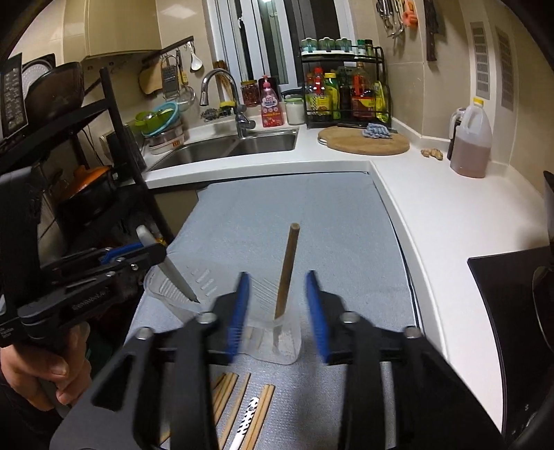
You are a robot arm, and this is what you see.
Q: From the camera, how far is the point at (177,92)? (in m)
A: I'd estimate 0.985 m.
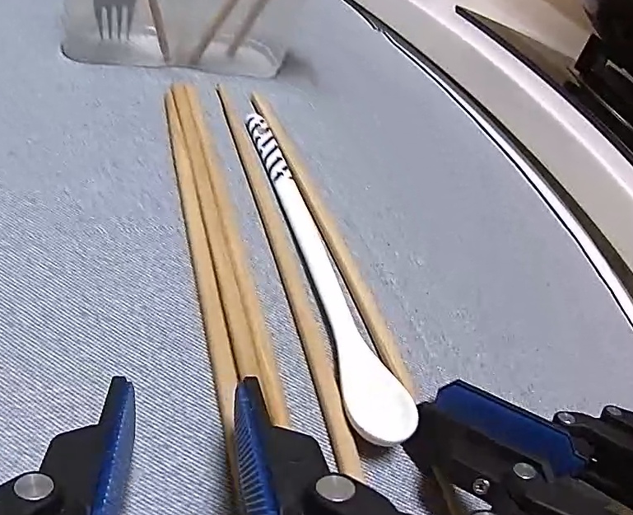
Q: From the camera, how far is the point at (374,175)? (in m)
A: I'd estimate 0.280 m.
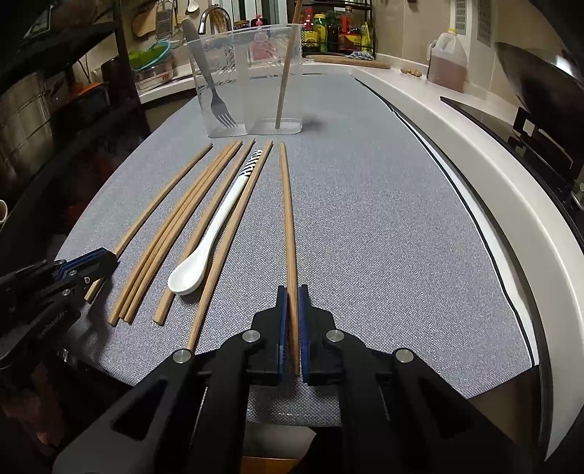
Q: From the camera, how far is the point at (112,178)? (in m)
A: I'd estimate 0.256 m.
